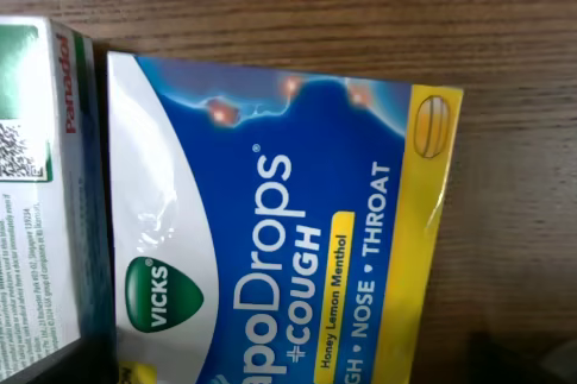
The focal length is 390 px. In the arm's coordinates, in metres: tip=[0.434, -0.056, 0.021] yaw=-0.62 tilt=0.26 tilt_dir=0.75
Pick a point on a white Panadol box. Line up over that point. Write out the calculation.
White Panadol box: at (11, 277)
Spot straight below the gripper: (285, 342)
Error right in the image ≈ -0.067 m
Error up in the image ≈ 0.017 m
Image right, in the arm's axes = (cos(yaw), sin(yaw)) = (cos(-0.62), sin(-0.62)) = (0.814, -0.581)
Image up, in the arm's axes = (-sin(yaw), cos(yaw)) = (0.581, 0.814)
Move = error right × image right + error up × image up = -0.067 × (0.814, -0.581) + 0.017 × (0.581, 0.814) = (-0.045, 0.053) m
New position = tip + move = (0.434, -0.056) + (-0.045, 0.053) = (0.389, -0.003) m
Length of the move = √((-0.045)² + 0.053²) = 0.070 m
Lined up to begin with (within 0.02 m)? 0.070 ≥ 0.02, so no
